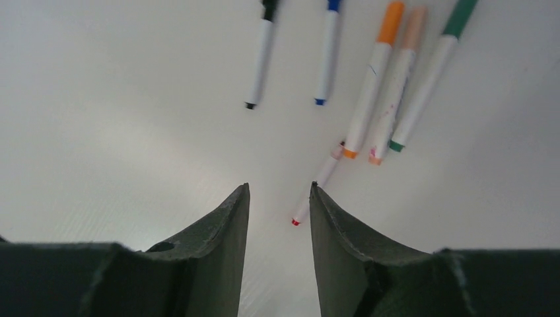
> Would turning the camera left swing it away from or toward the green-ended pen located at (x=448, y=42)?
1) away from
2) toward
1)
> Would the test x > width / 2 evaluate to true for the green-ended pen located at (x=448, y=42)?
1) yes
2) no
1)
